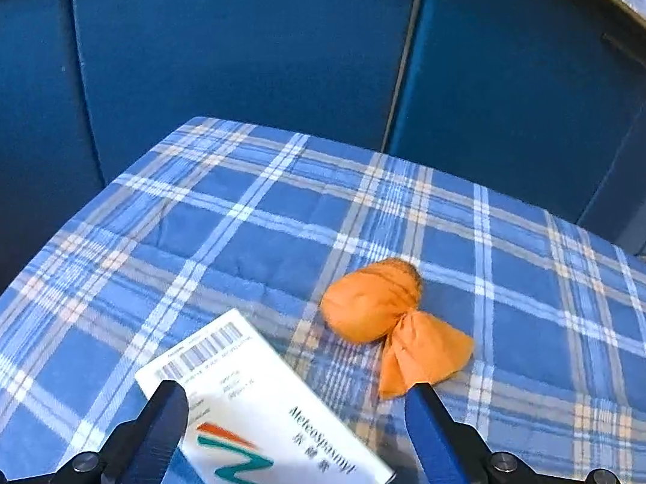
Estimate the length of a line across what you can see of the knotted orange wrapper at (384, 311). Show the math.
True span: about 6.0 cm
Edge pixels: (354, 271), (438, 383)
Span in pixels = sqrt((438 - 354)^2 + (383 - 271)^2) = 140 px
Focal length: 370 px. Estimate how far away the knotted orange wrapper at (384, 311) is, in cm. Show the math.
Distance from the camera = focal length * true span / span in pixels = 370 * 6.0 / 140 = 15.9 cm
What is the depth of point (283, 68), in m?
0.360
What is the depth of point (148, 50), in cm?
31.8
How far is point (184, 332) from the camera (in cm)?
16.4
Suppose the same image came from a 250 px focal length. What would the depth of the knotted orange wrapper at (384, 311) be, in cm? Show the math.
Distance from the camera = focal length * true span / span in pixels = 250 * 6.0 / 140 = 10.7 cm
